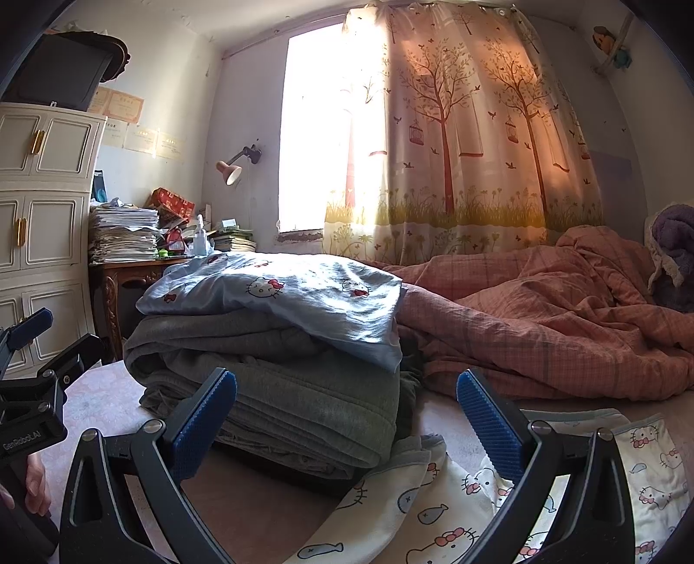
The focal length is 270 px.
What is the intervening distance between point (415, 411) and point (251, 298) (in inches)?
9.51

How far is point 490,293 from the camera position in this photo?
519mm

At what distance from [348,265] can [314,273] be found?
0.164 feet

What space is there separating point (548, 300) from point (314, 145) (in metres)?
1.365

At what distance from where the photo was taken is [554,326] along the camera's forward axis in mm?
316

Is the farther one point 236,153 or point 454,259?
point 236,153

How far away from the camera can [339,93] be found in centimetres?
115.4

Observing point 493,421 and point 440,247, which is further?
point 440,247

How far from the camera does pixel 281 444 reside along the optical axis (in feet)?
0.589

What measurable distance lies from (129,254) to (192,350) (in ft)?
3.007

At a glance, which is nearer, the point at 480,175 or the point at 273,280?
the point at 273,280

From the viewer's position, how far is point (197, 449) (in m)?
0.065

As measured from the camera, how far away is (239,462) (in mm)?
207

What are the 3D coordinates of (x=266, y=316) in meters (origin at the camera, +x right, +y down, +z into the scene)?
(-0.069, 0.021, 0.222)

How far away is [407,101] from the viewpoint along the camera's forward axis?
108.8 centimetres

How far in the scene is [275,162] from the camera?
1393 millimetres

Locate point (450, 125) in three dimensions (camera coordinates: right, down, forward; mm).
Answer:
(524, -848, 1086)
